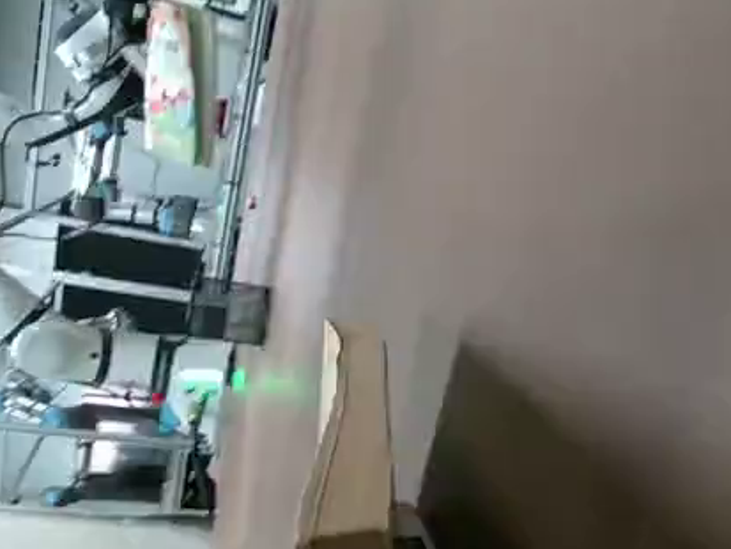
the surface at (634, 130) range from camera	15.7 centimetres
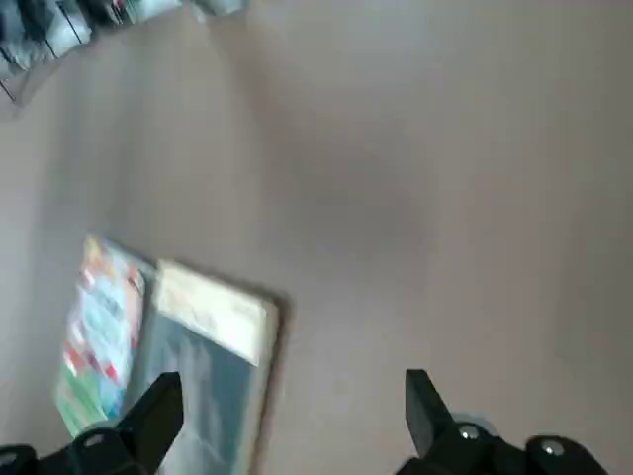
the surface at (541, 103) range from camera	23.1 centimetres
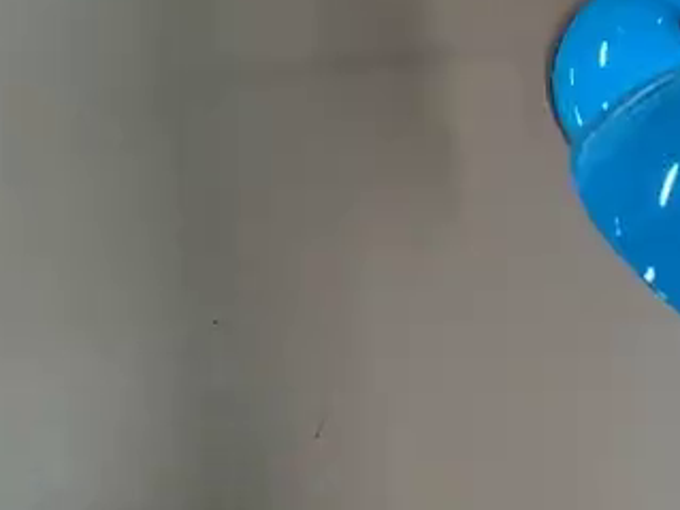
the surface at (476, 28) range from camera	54.9 centimetres
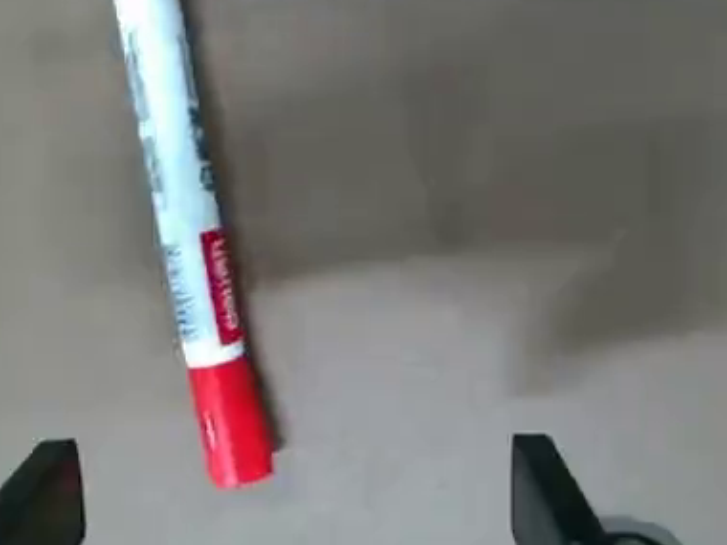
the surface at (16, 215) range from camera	19.5 centimetres
